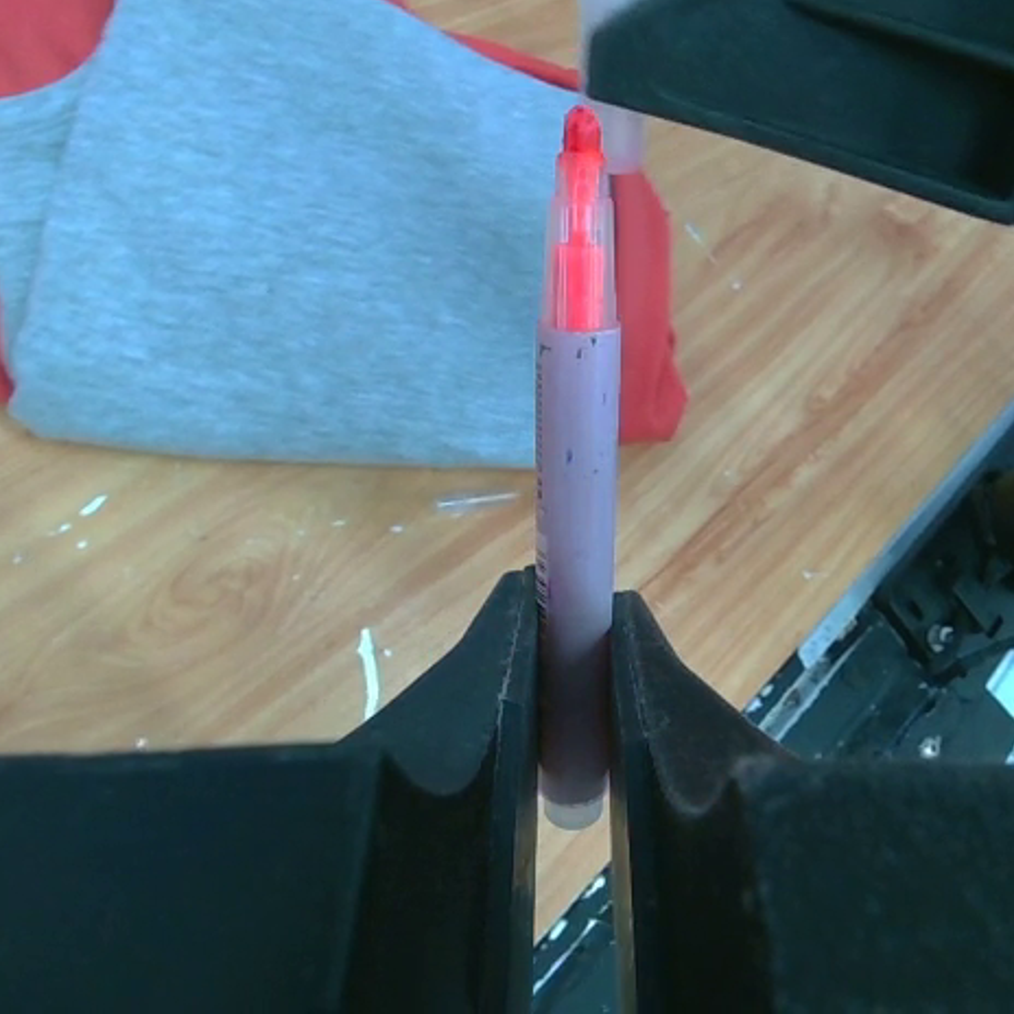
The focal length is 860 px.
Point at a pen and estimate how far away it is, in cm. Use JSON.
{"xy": [580, 335], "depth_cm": 10.5}
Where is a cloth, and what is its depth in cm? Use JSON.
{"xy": [241, 392], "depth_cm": 27.9}
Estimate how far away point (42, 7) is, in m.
0.288
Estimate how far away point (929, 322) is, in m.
0.476
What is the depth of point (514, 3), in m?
0.413
